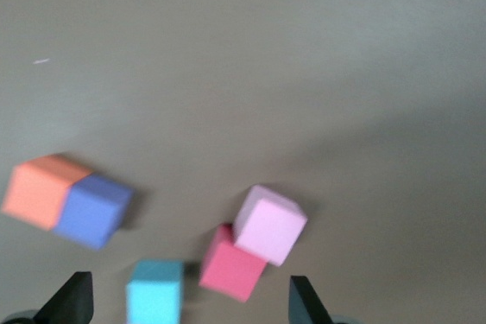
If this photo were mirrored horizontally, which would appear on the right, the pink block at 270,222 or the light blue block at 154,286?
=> The light blue block.
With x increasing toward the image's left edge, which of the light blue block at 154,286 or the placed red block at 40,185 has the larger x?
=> The placed red block.
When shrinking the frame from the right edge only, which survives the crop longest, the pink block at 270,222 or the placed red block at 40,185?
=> The placed red block.
